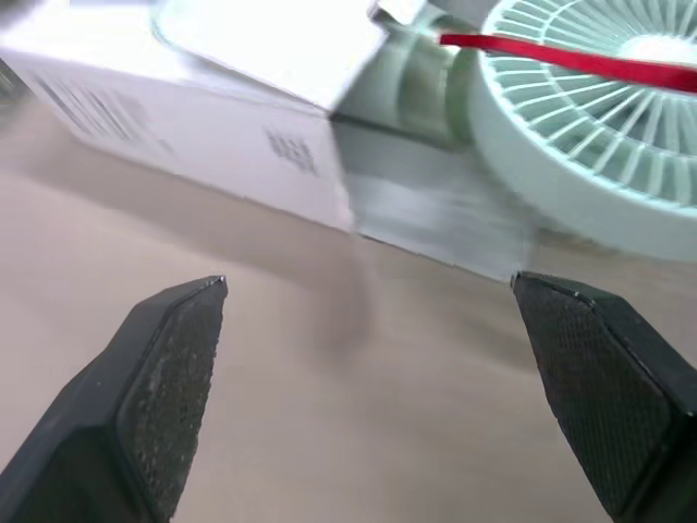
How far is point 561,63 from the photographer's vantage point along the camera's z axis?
0.495 feet

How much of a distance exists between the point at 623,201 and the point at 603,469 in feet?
0.303

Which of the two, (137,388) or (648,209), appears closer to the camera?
(137,388)

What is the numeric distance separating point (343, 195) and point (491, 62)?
88 mm

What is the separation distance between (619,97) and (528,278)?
9.5 centimetres

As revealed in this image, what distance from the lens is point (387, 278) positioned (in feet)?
0.709

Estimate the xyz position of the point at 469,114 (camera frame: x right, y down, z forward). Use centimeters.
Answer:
(4.8, -5.8, 16.9)

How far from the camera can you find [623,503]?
0.065m

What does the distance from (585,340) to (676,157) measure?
100 mm

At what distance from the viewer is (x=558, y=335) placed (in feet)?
0.271

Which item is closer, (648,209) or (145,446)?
(145,446)

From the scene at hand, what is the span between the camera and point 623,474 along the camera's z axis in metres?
0.065

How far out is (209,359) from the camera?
8.9 centimetres

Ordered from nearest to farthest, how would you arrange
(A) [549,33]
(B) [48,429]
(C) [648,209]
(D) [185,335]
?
(B) [48,429]
(D) [185,335]
(C) [648,209]
(A) [549,33]

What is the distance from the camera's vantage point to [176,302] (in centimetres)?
7.5

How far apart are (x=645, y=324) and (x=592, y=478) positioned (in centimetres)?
2.8

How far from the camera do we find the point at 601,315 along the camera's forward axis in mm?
70

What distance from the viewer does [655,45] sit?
0.161 metres

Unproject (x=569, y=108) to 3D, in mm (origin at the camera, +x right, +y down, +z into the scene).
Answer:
(75, -52, 145)

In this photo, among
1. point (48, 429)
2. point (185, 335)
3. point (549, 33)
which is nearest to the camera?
point (48, 429)

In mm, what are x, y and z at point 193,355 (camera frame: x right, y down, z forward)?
(-28, 17, 78)

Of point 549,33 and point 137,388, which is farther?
point 549,33

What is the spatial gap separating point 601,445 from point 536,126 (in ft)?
0.354
